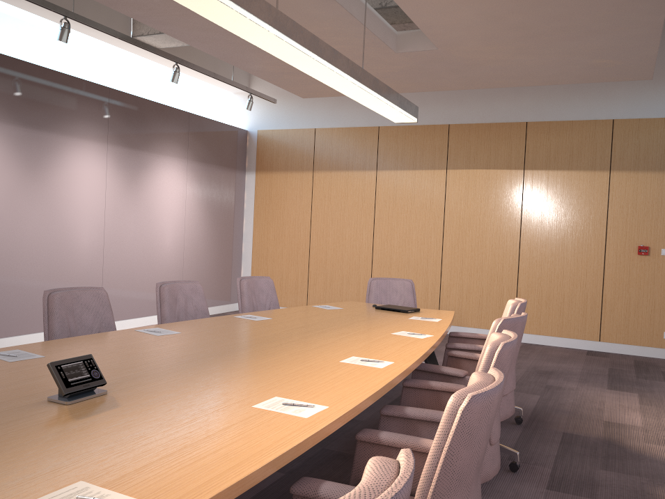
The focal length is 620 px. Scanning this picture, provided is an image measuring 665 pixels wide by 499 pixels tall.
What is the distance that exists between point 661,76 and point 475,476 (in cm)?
756

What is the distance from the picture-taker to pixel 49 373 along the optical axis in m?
2.58

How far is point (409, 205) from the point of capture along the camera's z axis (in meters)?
9.22

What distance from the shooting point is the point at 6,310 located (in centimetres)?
647

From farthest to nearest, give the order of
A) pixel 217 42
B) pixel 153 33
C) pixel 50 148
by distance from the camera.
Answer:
pixel 153 33, pixel 50 148, pixel 217 42

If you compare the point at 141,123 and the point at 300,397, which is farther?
the point at 141,123

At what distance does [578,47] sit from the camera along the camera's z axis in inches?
210

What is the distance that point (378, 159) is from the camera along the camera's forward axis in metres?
9.42

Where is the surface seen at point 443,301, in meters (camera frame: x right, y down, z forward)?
(1.62, 0.76, 9.01)

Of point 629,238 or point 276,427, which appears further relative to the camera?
point 629,238

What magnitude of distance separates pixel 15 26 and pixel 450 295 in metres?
6.42

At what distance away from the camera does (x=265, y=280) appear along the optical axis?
18.9ft

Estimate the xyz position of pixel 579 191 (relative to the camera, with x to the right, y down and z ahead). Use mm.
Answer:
(3290, -774, 8223)

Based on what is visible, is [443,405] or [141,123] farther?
[141,123]

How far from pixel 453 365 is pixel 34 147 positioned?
201 inches

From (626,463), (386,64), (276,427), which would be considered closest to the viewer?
(276,427)

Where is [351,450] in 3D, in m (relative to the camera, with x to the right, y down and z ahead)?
(0.12, 1.29, 3.97)

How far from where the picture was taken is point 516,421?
15.4 ft

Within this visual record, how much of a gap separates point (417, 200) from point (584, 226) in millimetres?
2336

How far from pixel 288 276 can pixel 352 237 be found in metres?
1.30

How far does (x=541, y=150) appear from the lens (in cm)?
843

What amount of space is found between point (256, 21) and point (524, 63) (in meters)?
3.70

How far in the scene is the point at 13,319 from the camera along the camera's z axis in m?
6.55
